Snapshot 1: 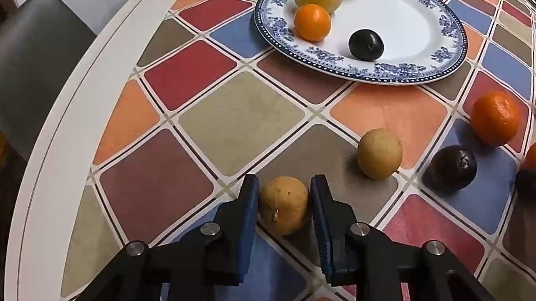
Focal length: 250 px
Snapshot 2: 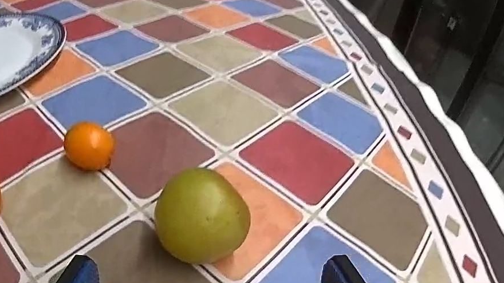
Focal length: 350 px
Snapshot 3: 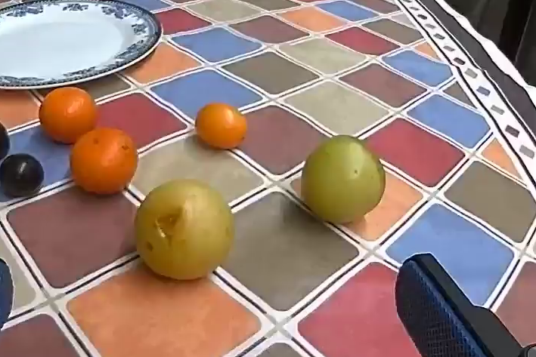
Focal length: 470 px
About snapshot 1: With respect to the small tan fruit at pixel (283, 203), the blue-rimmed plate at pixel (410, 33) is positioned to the right in the frame.
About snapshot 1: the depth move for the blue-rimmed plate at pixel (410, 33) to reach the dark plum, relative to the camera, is closer
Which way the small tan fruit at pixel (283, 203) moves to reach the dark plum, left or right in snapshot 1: right.
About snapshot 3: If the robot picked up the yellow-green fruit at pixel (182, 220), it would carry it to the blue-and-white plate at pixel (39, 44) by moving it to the left in the frame.
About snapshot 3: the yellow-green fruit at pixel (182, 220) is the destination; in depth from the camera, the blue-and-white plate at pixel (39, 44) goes closer
